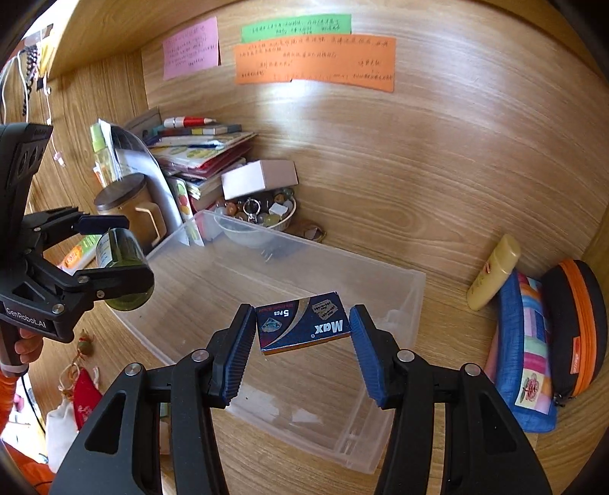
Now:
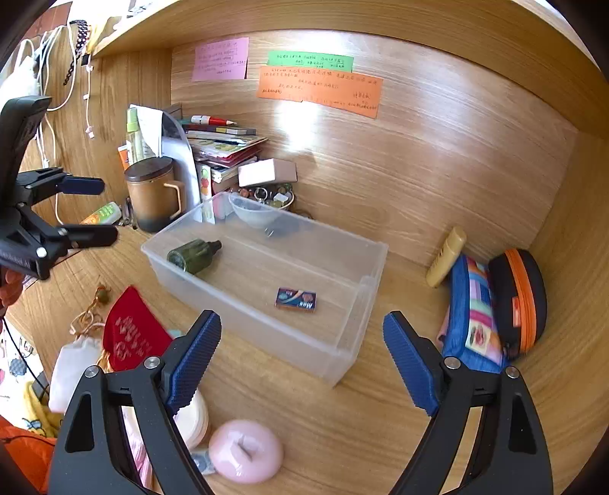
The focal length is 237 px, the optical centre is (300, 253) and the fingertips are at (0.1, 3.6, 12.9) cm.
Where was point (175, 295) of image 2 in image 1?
[155, 349]
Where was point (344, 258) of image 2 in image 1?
[364, 287]
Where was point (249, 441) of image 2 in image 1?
out of view
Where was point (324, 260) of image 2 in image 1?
[339, 291]
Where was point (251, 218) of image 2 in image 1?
[243, 239]
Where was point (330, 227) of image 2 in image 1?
[343, 251]
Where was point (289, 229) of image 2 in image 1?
[291, 249]
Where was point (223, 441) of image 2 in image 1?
out of view
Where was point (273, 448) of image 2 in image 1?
out of view
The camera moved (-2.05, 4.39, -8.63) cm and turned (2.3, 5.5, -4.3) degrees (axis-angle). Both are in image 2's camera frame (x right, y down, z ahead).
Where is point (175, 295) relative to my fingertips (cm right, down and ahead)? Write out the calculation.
In image 1: (155, 349)
Lens distortion: too large to triangulate
Depth ≈ 27.3 cm
Right of the camera ≈ -16.3 cm
Down from the camera ≈ 5.4 cm
From the fingertips = (right, down, depth) - fingertips = (-16.3, 5.4, 27.3) - (0.1, 3.6, 12.9) = (-16.4, 1.8, 14.4) cm
Would the fingertips close on that exact spot? no
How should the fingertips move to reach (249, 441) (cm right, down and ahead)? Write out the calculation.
In image 1: out of view, so can't triangulate
Depth ≈ 13.6 cm
Right of the camera ≈ -3.9 cm
Down from the camera ≈ 14.4 cm
From the fingertips = (right, down, depth) - fingertips = (-3.9, 14.4, 13.6) - (0.1, 3.6, 12.9) = (-4.0, 10.8, 0.7) cm
Would the fingertips close on that exact spot? no
